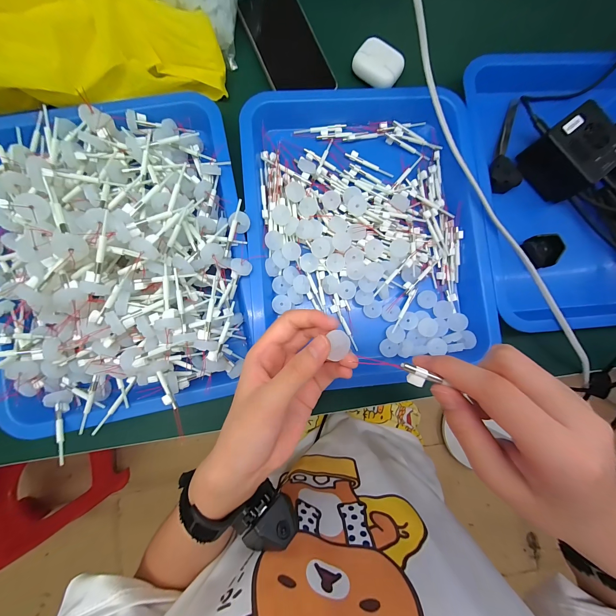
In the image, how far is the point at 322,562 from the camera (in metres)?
0.235

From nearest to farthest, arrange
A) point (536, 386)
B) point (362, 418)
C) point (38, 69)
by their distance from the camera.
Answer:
point (536, 386) → point (38, 69) → point (362, 418)

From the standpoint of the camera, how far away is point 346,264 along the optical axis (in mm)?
293

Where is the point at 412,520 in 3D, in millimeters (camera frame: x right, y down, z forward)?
(108, 220, 273)

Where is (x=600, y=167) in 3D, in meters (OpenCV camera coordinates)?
(0.312, -0.150, 0.281)

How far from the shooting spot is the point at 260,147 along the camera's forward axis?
30.6 cm

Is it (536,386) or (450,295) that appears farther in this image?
(450,295)

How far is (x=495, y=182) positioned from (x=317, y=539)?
1.413 ft

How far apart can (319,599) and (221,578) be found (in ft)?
0.280

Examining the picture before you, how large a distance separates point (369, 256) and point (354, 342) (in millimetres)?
99

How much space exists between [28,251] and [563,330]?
0.512m

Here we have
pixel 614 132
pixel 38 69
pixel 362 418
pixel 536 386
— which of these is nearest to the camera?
pixel 536 386

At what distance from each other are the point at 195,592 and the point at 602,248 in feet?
1.869

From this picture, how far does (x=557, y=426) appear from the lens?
0.399 ft

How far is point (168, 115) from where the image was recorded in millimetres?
295

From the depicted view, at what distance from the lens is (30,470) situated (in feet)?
3.201

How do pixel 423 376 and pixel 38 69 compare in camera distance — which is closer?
pixel 423 376

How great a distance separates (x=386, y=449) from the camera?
0.424m

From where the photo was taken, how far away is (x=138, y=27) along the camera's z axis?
27.6 centimetres

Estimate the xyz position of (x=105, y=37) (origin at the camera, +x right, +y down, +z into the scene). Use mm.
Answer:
(-208, -278, 271)

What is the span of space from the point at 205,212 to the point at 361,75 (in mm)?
261

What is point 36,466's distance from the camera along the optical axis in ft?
3.249

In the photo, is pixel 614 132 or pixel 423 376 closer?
pixel 423 376
